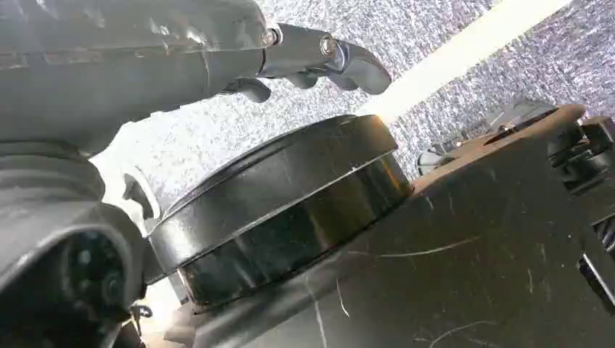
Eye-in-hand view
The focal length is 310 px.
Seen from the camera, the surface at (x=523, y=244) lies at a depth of 8.8 cm.
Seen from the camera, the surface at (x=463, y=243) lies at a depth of 8.3 cm.
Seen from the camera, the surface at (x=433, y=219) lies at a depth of 8.2 cm.
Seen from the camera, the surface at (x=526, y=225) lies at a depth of 9.0 cm.
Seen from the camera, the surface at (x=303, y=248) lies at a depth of 7.7 cm.
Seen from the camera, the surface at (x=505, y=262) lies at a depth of 8.5 cm.
